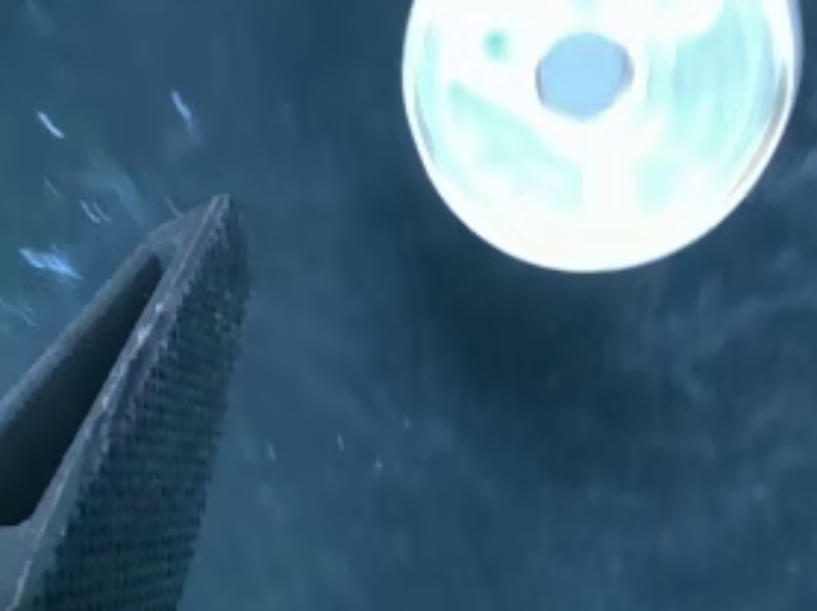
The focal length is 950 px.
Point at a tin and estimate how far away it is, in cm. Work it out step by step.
Pixel: (600, 60)
Edges: (404, 63), (797, 63)
Size in pixels = 797 − 404 = 393 px
Real size ≈ 6.6 cm
Depth = focal length × real size ÷ size in pixels = 950 × 6.6 ÷ 393 = 16.0 cm
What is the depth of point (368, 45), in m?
0.18
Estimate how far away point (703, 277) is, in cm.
21.6
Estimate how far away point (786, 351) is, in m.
0.23
